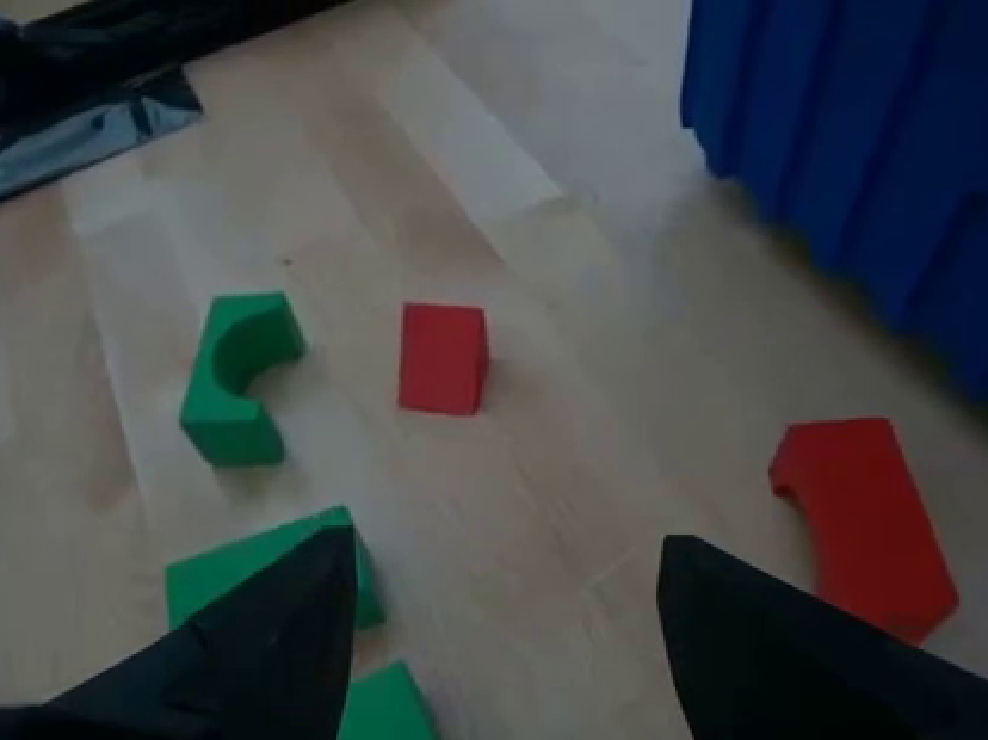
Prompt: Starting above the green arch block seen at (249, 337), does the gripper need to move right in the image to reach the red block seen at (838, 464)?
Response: yes

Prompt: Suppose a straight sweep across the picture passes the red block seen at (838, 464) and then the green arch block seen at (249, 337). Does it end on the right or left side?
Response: left

